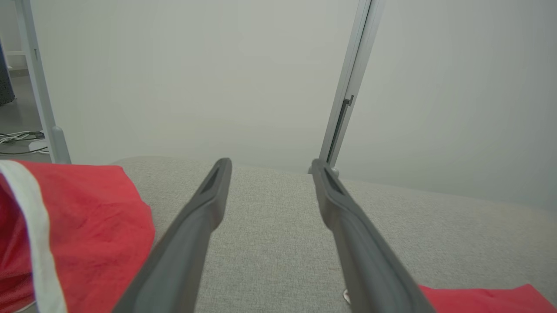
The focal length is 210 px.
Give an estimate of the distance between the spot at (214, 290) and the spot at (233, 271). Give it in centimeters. 2.7 centimetres
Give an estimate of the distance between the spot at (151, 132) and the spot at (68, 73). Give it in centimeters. 32.7 centimetres
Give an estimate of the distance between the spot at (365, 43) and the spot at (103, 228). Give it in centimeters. 70.4 centimetres
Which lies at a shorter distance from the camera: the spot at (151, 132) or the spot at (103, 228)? the spot at (103, 228)
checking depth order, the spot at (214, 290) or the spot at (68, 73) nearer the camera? the spot at (214, 290)
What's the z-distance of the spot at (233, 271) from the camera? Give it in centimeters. 22.9 centimetres
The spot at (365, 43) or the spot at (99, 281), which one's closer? the spot at (99, 281)
